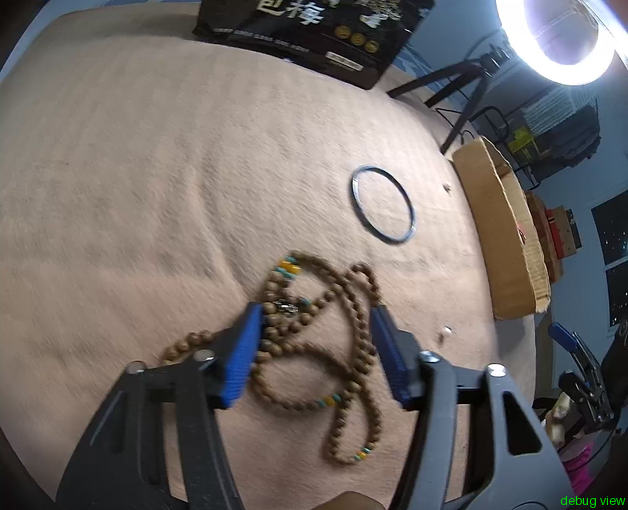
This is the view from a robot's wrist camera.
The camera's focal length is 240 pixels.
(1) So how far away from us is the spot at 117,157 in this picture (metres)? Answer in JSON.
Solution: {"result_m": 0.103}
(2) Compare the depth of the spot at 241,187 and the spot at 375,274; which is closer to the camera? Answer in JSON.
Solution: {"result": "spot at 241,187"}
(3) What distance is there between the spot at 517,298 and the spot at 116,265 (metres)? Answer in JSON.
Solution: {"result_m": 0.369}
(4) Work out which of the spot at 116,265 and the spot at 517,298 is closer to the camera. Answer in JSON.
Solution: {"result": "spot at 116,265"}
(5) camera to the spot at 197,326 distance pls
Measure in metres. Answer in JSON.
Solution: {"result_m": 0.105}
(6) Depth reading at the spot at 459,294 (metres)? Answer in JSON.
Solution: {"result_m": 0.212}
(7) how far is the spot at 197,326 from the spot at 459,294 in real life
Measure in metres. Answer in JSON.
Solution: {"result_m": 0.231}
